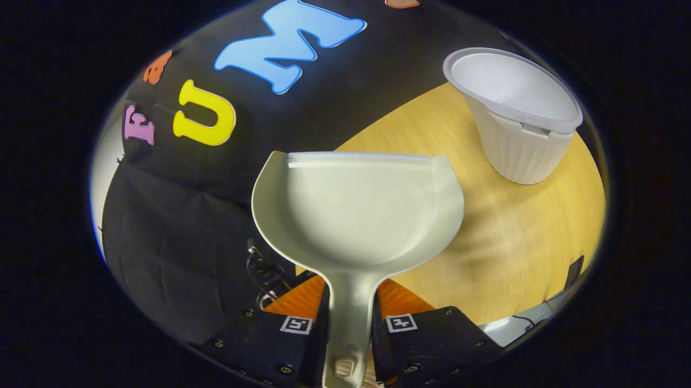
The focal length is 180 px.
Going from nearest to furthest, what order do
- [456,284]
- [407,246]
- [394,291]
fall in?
1. [394,291]
2. [407,246]
3. [456,284]

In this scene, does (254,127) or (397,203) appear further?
(254,127)

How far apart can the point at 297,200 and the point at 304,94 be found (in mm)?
443

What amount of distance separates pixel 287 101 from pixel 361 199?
1.527 feet

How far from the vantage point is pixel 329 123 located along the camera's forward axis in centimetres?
54.9

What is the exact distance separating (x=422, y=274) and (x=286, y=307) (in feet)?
1.29

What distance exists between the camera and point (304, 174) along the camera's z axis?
0.590ft

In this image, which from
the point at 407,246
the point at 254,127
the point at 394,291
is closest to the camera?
the point at 394,291

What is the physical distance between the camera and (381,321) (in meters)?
0.07

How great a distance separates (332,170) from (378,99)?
43.9 centimetres

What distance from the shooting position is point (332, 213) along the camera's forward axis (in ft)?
0.54

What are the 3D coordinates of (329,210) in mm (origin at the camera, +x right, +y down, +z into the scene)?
(-17, 13, 165)

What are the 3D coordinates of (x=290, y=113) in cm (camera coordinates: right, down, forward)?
(-18.2, -30.8, 47.2)

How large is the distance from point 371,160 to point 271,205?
114 millimetres

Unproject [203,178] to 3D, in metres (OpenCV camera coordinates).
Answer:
(-0.570, -0.089, 0.507)

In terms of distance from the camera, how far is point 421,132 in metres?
0.40

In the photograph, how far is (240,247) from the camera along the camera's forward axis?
0.73 metres

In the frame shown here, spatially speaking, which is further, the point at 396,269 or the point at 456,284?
the point at 456,284

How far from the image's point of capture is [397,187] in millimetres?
171

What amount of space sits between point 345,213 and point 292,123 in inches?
19.16

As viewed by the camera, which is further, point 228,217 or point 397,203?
point 228,217

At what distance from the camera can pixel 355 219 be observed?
6.36 inches

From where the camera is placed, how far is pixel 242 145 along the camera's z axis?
1.581 feet
